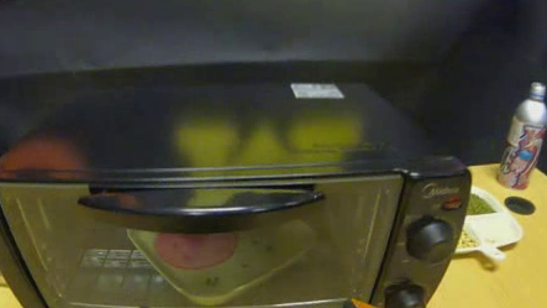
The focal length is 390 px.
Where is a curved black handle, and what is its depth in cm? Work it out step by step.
Position in the image: (184, 209)
Endpoints: (98, 213), (300, 207)
Size in pixels = sqrt((300 - 98)^2 + (213 - 207)^2) = 202 px
True size: about 11.2 cm
Distance = focal length * true size / size in pixels = 390 * 11.2 / 202 = 21.6 cm
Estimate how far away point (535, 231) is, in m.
0.416
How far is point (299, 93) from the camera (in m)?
0.371
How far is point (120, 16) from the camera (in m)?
0.528
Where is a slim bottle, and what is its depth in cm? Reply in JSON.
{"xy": [530, 123], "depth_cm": 46.8}
